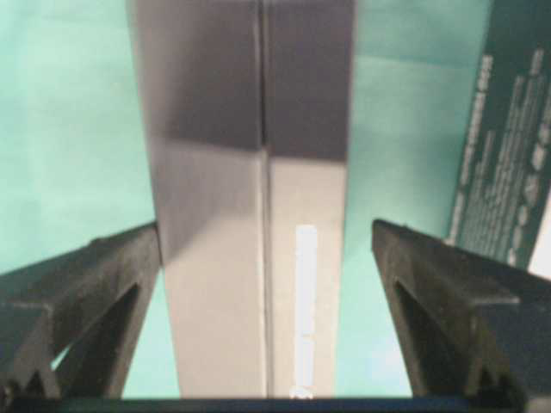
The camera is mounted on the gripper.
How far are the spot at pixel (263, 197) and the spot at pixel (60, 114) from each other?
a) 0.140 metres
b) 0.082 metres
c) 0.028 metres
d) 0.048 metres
a) 0.140 metres
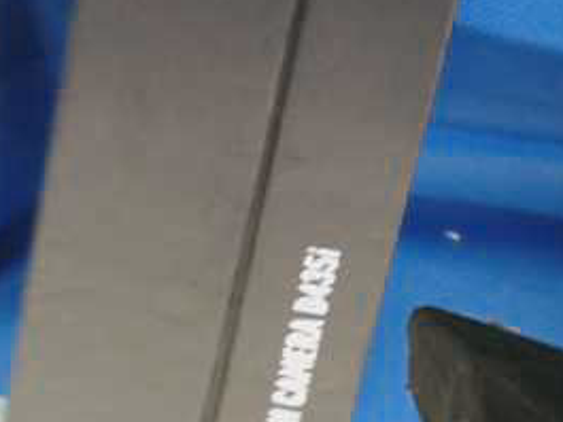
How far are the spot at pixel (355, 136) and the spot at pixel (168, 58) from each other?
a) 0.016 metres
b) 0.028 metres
b) 0.028 metres
